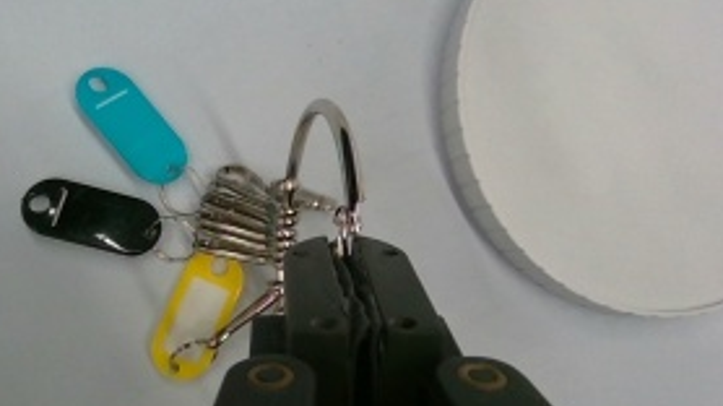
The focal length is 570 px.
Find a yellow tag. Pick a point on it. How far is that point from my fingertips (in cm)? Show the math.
Where the fingertips would meet: pixel (337, 285), depth ≈ 11.2 cm
Yellow tag: pixel (211, 279), depth ≈ 20.6 cm
Forward = object depth − fingertip depth = 20.6 − 11.2 = 9.4 cm
Right of the fingertips ≈ -3.8 cm
Down from the fingertips ≈ 0.4 cm
Distance = √(forward² + right² + down²) = √(9.4² + (-3.8)² + 0.4²) = 10.1 cm
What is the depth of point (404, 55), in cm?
21.7
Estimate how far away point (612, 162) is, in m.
0.215
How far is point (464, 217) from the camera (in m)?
0.219
